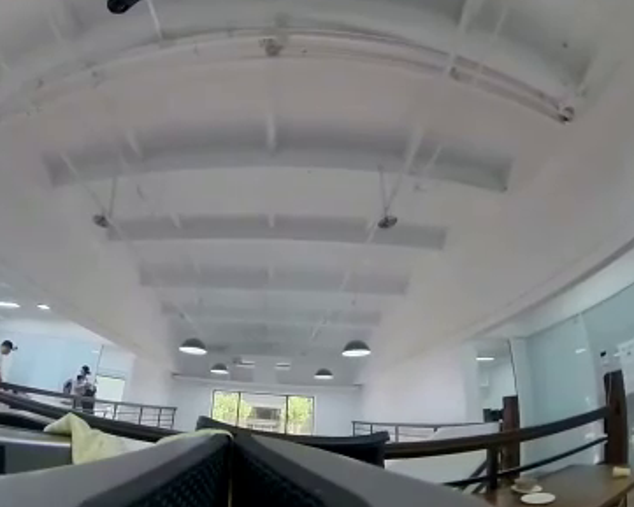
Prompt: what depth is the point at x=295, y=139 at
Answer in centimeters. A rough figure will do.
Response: About 285 centimeters

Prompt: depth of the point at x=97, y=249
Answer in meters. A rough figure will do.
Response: About 3.52 meters

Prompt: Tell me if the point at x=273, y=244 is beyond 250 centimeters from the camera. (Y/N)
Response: Y

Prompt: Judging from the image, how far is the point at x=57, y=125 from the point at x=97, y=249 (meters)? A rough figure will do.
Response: About 2.32 meters

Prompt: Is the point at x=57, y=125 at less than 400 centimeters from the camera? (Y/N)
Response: Y

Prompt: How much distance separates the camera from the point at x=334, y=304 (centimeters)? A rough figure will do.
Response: About 584 centimeters

